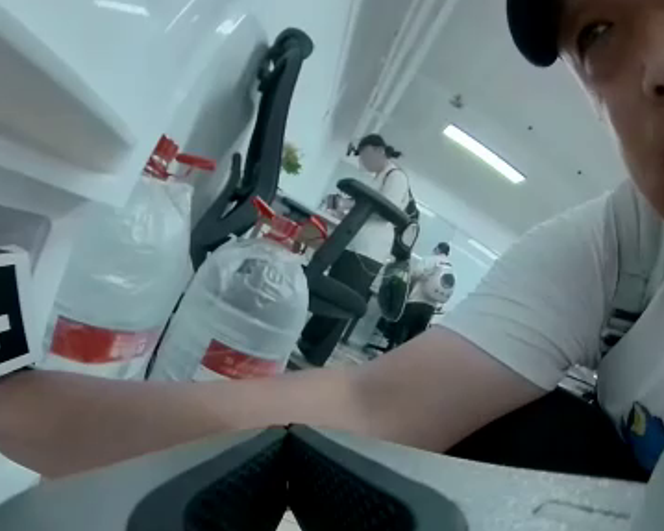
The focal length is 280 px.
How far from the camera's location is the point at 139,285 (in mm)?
313

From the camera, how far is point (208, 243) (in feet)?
2.361

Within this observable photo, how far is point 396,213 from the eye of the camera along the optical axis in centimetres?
82.8

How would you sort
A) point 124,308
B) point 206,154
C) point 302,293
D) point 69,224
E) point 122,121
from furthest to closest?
1. point 206,154
2. point 302,293
3. point 124,308
4. point 69,224
5. point 122,121

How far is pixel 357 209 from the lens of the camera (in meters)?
0.786

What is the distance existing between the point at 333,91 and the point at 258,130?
248.0cm

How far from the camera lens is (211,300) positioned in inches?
18.60

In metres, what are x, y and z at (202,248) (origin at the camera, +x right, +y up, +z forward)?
(-0.364, 0.050, 0.735)

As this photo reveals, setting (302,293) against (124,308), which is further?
(302,293)

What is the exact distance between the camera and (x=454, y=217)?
15.758 feet

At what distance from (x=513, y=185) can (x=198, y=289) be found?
4.717 meters

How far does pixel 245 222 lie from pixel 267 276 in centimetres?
25.6

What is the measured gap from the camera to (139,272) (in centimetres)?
30.8

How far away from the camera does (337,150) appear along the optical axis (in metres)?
4.572

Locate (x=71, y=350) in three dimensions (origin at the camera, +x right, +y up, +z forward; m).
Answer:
(-0.318, -0.104, 0.247)

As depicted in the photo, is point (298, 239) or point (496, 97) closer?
point (298, 239)

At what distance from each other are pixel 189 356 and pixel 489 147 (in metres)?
4.301

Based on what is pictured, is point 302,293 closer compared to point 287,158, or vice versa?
point 302,293

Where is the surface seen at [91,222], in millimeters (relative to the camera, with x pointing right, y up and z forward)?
(-266, 52, 244)

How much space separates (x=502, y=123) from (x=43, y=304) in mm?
4250

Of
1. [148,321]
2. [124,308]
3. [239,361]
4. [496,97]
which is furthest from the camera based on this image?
[496,97]

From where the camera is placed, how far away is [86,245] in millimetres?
243

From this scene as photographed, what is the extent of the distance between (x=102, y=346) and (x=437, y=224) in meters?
4.934
